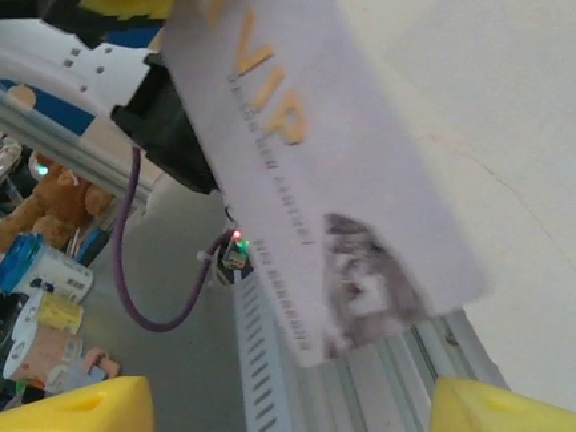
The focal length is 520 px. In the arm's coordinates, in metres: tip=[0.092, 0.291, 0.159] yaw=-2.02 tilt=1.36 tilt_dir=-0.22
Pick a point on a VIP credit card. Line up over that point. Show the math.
VIP credit card: at (301, 164)
Spot straight below the gripper: below the picture
Gap right in the picture: about 0.025 m
Gap up in the picture: about 0.026 m
Picture right, in the arm's axes = (cos(yaw), sin(yaw)) = (cos(-2.02), sin(-2.02)) = (-0.434, -0.901)
Picture up, in the arm's axes = (-sin(yaw), cos(yaw)) = (0.901, -0.434)
Move = gap right * picture right + gap up * picture up = 0.025 * (-0.434, -0.901) + 0.026 * (0.901, -0.434) = (0.013, -0.034) m
New position = tip + move = (0.092, 0.291) + (0.013, -0.034) = (0.105, 0.257) m
Distance to move = sqrt(0.013^2 + (-0.034)^2) = 0.036 m
Lined up already (within 0.02 m)? 0.036 >= 0.02, so no
